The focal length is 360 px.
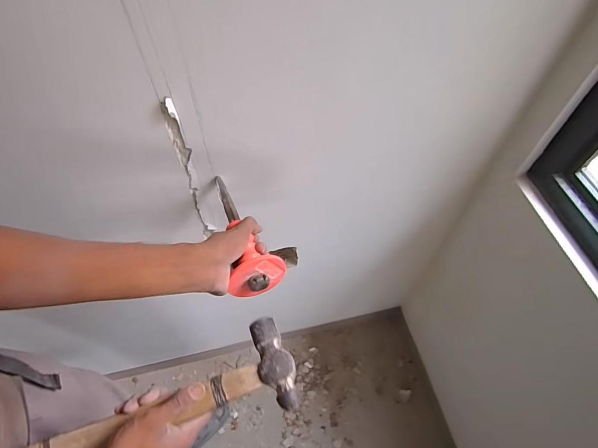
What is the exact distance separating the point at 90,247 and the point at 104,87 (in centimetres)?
18.8

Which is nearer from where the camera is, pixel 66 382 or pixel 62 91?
pixel 62 91

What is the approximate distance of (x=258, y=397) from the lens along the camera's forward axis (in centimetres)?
126.0

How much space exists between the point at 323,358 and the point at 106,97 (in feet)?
3.829

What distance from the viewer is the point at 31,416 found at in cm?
46.9

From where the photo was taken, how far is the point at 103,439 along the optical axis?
0.398 meters

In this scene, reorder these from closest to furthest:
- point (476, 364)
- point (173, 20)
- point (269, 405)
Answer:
1. point (173, 20)
2. point (476, 364)
3. point (269, 405)

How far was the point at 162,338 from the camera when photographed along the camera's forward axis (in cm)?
111.7

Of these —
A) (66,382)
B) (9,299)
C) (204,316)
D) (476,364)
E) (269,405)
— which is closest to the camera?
(9,299)

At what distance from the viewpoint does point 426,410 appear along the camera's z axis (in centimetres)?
123.7

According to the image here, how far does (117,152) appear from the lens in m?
0.495

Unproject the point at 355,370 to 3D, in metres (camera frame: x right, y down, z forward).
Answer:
(0.205, 0.534, 1.326)

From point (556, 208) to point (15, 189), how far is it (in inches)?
33.22

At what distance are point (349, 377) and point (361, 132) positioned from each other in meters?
0.978

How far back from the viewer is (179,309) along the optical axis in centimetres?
109.5

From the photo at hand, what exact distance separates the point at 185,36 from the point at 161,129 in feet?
0.407

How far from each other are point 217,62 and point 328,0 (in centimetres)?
14.6

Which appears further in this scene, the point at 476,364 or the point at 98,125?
the point at 476,364

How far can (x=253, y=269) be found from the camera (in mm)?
445

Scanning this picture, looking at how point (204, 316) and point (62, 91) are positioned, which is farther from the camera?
point (204, 316)

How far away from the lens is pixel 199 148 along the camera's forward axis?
0.519m

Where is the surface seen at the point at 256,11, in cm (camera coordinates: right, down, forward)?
(-4.7, -23.5, 40.0)

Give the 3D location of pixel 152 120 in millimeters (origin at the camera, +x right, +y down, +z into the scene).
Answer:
(-187, -131, 461)
